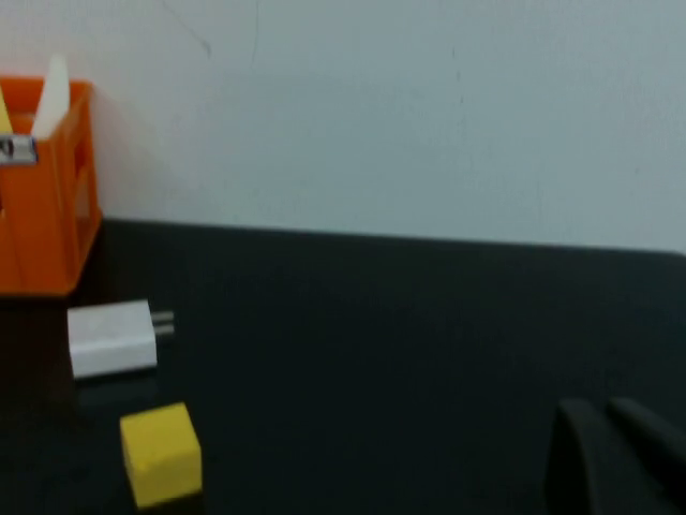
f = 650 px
[request] I need the actual distance from the charger at pixel (108,338) to the point at (277,72), not the on-screen one. Give it in cm. Number only.
[reply] 27.8
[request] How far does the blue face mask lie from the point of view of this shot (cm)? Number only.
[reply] Blue face mask not found
[request] Is a yellow cube in the frame? Write 1 for yes and 0 for no.
[reply] 1
[request] What distance is the point at (103,264) from the camera at (cm)? Number only.
[reply] 54.4
